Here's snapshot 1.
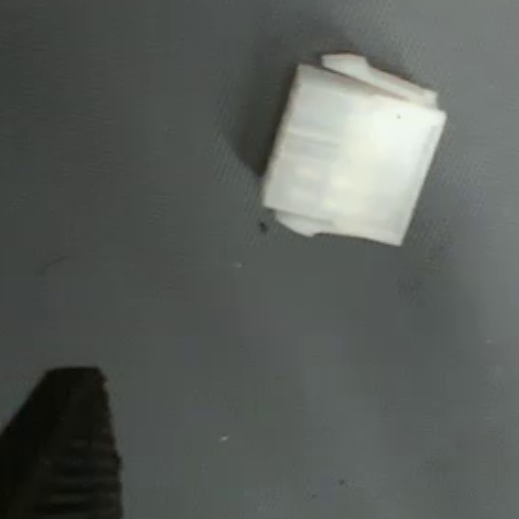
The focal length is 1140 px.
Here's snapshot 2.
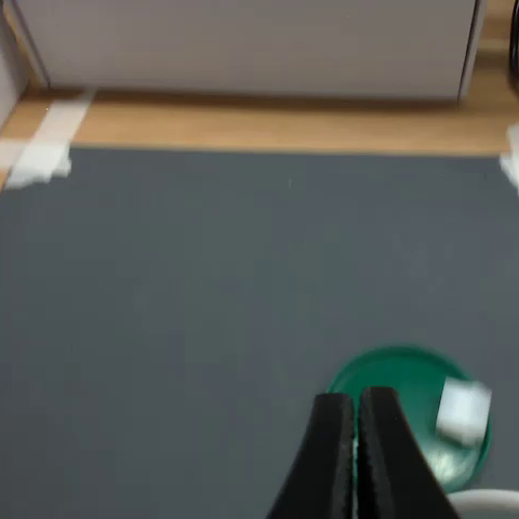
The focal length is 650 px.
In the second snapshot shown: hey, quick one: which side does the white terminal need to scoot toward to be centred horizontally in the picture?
Left
